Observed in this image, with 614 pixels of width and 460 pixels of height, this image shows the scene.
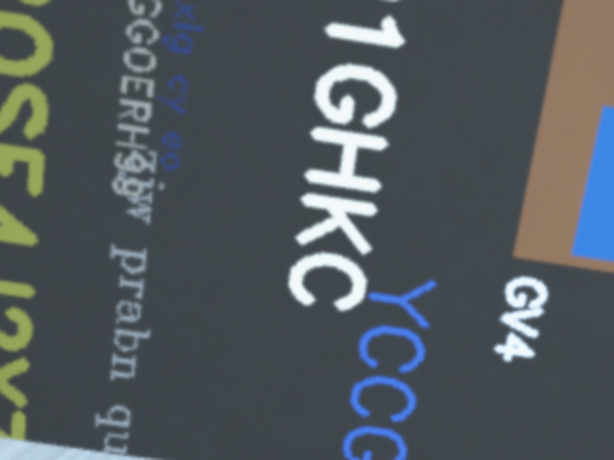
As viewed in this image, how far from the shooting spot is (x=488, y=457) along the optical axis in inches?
8.03

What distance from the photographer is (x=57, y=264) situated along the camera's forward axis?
199 millimetres

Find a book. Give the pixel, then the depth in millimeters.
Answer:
(327, 117), 189 millimeters

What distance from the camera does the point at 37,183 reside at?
0.641ft

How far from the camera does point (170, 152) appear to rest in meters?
0.192
